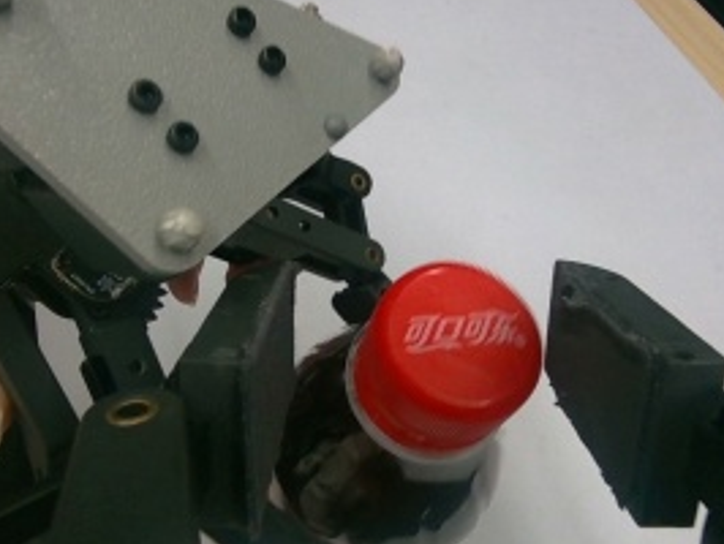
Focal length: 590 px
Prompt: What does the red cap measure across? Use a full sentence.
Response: From the image, the width of the red cap is estimated at 35 mm.

